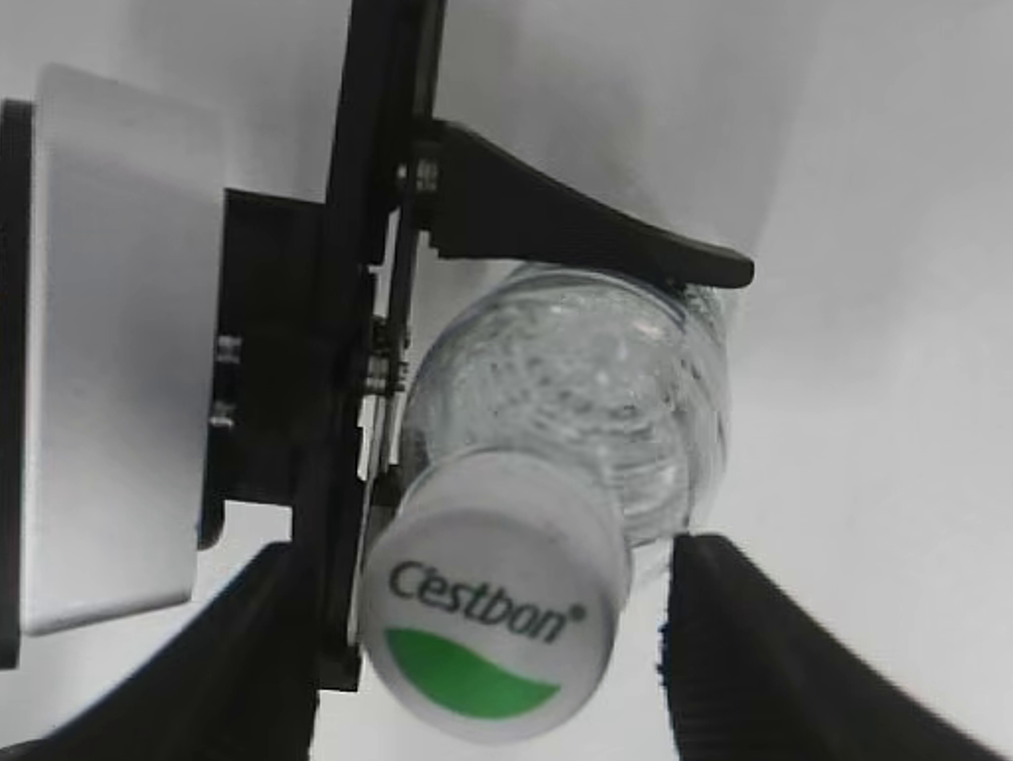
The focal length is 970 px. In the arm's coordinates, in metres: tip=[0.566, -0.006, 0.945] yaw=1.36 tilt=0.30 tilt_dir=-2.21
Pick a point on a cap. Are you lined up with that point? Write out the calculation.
Cap: pixel (492, 615)
Where the gripper would land: (493, 610)
Gap right in the picture ≈ 0.002 m
Gap up in the picture ≈ 0.005 m
Picture right, in the arm's axes = (cos(yaw), sin(yaw)) = (cos(1.36), sin(1.36)) = (0.209, 0.978)
Picture up, in the arm's axes = (-sin(yaw), cos(yaw)) = (-0.978, 0.209)
Move = gap right * picture right + gap up * picture up = 0.002 * (0.209, 0.978) + 0.005 * (-0.978, 0.209) = (-0.004, 0.003) m
New position = tip + move = (0.566, -0.006) + (-0.004, 0.003) = (0.562, -0.003) m
Distance to move = sqrt((-0.004)^2 + 0.003^2) = 0.005 m
Lined up (within 0.02 m)? 0.005 < 0.02, so yes
